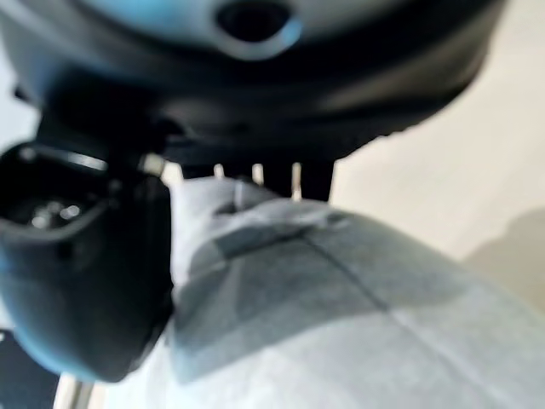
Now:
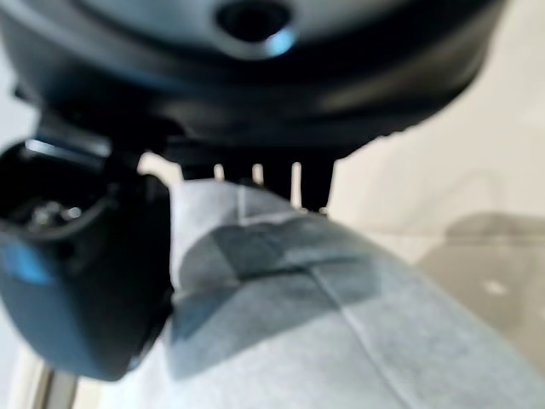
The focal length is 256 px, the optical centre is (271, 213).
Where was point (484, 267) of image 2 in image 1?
out of view
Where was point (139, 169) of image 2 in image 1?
on the gripper
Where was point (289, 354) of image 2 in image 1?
out of view
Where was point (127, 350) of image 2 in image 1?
on the gripper
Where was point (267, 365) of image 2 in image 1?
out of view
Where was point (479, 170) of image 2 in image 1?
out of view
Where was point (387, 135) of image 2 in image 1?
on the gripper
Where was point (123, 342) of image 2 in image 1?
on the gripper
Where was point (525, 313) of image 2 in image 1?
out of view
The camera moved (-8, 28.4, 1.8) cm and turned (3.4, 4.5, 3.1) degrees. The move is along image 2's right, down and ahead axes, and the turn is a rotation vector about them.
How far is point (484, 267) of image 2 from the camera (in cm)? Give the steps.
Same point in image 1: out of view, so can't triangulate
Depth ~ 23.0 cm
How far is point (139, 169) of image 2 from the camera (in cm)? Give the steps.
Same point in image 1: it moves with the camera, so can't triangulate
Depth ~ 6.5 cm
